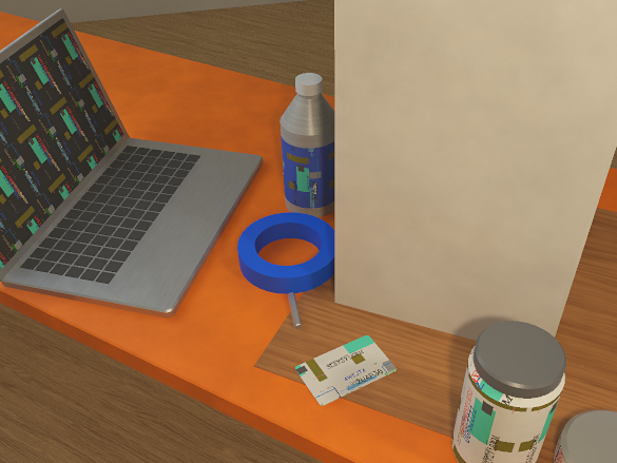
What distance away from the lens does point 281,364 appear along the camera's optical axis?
661 mm

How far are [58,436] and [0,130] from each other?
116.0cm

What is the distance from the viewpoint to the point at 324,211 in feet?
2.759

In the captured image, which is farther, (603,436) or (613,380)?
(613,380)

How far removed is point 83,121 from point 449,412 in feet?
1.960

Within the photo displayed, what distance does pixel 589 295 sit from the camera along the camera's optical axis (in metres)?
0.724

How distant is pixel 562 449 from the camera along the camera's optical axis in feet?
1.782

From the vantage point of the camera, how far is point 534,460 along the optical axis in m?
0.540

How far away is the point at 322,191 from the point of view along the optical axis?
821 mm

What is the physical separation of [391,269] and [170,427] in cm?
122.2

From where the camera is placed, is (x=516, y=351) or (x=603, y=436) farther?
(x=603, y=436)

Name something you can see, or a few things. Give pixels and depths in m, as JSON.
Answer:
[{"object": "bottle", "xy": [308, 149], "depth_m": 0.780}, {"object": "laptop", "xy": [70, 179], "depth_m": 0.863}]

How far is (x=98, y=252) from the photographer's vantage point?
0.784 m

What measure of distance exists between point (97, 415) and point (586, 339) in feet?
4.605

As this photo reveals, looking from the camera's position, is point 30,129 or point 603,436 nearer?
point 603,436

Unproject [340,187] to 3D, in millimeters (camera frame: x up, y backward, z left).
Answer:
(41, -628, -29)

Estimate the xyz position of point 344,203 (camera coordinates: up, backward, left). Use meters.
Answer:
(0.027, -0.637, -0.034)

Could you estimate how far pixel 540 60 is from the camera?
487 millimetres
